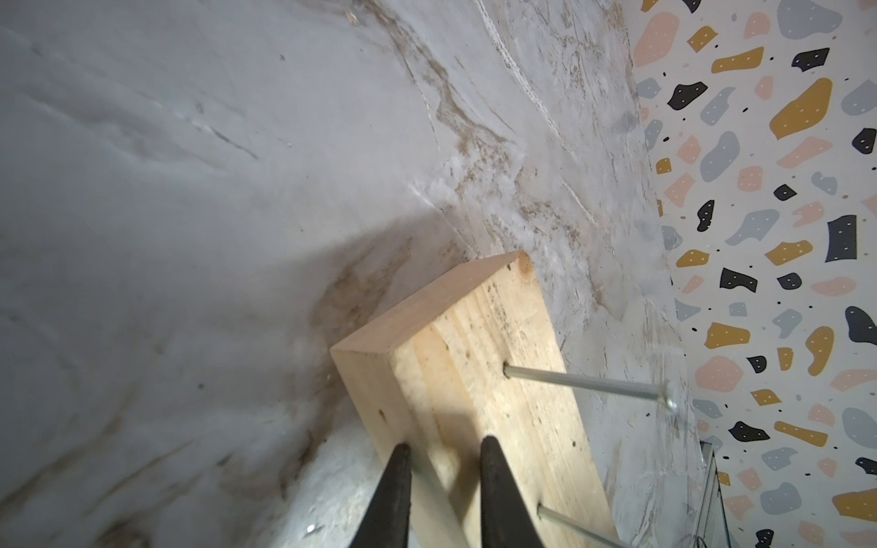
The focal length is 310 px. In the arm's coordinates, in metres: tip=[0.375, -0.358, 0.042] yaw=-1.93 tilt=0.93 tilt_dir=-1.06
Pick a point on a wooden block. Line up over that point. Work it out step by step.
Wooden block: at (434, 394)
Where the gripper would land: (433, 459)
Offset right in the picture: about -0.009 m
Offset up in the picture: about 0.019 m
Picture right, in the arm's axes = (cos(yaw), sin(yaw)) = (cos(-1.93), sin(-1.93)) = (-0.352, -0.936)
Picture up, in the arm's axes = (-sin(yaw), cos(yaw)) = (0.936, -0.352)
Move = offset right * picture right + offset up * picture up = -0.009 * (-0.352, -0.936) + 0.019 * (0.936, -0.352) = (0.021, 0.002) m
Target = tip + move = (0.375, -0.358) + (0.021, 0.002) = (0.396, -0.356) m
Length of the move = sqrt(0.021^2 + 0.002^2) = 0.021 m
Already lined up (within 0.02 m)? 0.021 >= 0.02, so no
